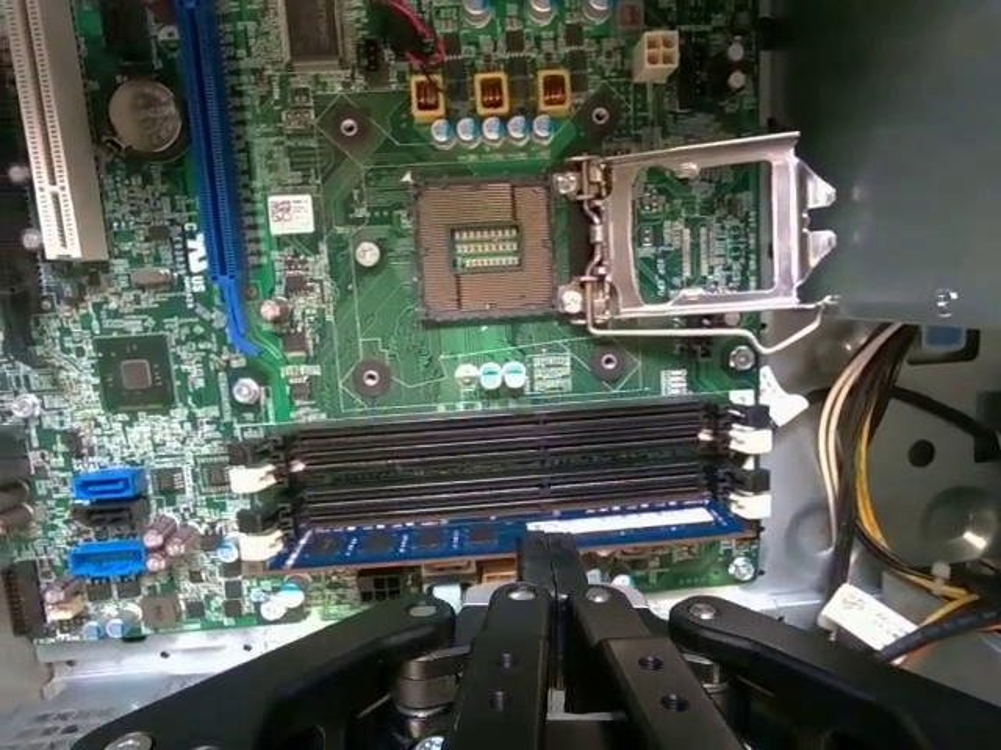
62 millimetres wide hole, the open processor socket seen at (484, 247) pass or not yes
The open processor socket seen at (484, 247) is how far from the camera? about 188 millimetres
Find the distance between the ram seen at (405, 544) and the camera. about 178 millimetres
